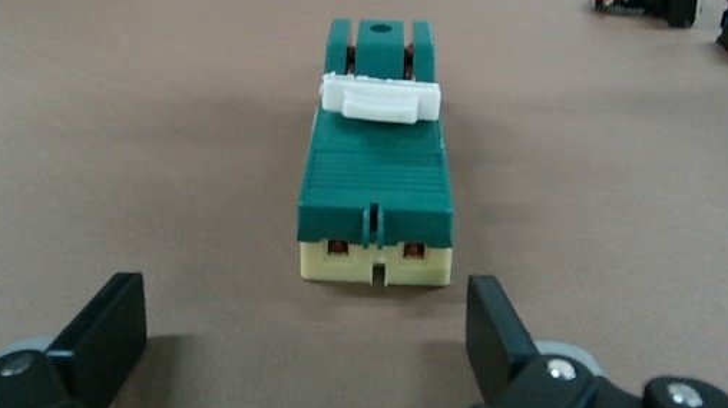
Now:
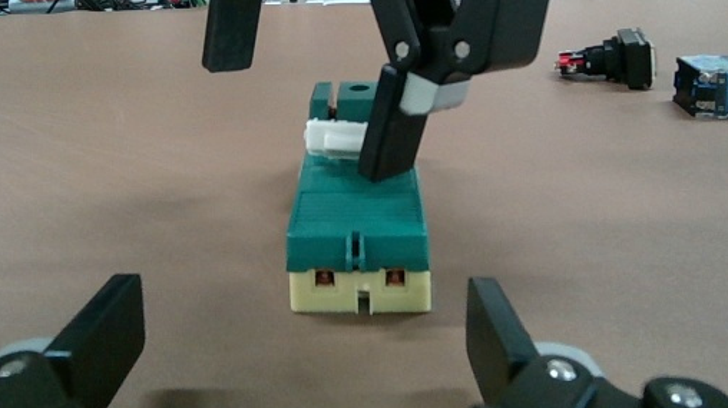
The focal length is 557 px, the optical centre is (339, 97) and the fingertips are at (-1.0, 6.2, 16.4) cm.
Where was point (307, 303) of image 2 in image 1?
[318, 272]
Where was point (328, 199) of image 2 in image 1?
[345, 161]
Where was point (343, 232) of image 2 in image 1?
[360, 203]
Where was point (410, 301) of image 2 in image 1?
[428, 275]
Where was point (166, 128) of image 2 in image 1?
[172, 55]
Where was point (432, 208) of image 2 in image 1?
[453, 164]
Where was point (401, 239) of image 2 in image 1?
[424, 215]
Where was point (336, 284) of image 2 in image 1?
[349, 253]
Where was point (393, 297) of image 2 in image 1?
[410, 269]
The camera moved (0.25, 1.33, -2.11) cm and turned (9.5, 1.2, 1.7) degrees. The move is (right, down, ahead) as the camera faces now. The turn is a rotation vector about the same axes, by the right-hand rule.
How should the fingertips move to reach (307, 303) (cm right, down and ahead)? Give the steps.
Match in image 1: (318, 272)
Lens distortion: small
Corrected for the turn = (318, 272) rotated by (-9.5, -1.2, -1.7) degrees = (311, 381)
Shift in y = 381 - 303 = 78 px
Pixels from centre = 381 - 97 = 284 px
Depth = (focal length * move down - pixels from centre * move ahead) / shift = (557 * 1.33 - 284 * (-2.11)) / 78 = (740.81 - (-599.24)) / 78 = 1340.05 / 78 = 17.2 cm
Right of the camera = (x - centre x) * depth / focal length = (307 - 339) * 17.2 / 557 = -1.0 cm
Down from the camera = (y - centre y) * depth / focal length = (303 - 97) * 17.2 / 557 = 6.4 cm
Offset = (right, down, depth) - fingertips = (-1.0, 6.4, 17.2) - (-1.0, 6.2, 16.4) = (0.0, 0.2, 0.8) cm
Would the fingertips close on that exact spot? maybe
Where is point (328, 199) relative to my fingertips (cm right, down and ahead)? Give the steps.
Match in image 1: (345, 161)
Lens distortion: small
Corrected for the turn = (345, 161) rotated by (-9.5, -1.2, -1.7) degrees = (337, 257)
Shift in y = 257 - 199 = 58 px
Pixels from centre = 257 - 97 = 160 px
Depth = (focal length * move down - pixels from centre * move ahead) / shift = (557 * 1.33 - 160 * (-2.11)) / 58 = (740.81 - (-337.6)) / 58 = 1078.41 / 58 = 18.6 cm
Right of the camera = (x - centre x) * depth / focal length = (328 - 339) * 18.6 / 557 = -0.4 cm
Down from the camera = (y - centre y) * depth / focal length = (199 - 97) * 18.6 / 557 = 3.4 cm
Offset = (right, down, depth) - fingertips = (-0.4, 3.4, 18.6) - (-1.0, 6.2, 16.4) = (0.6, -2.8, 2.2) cm
Would the fingertips close on that exact spot? no
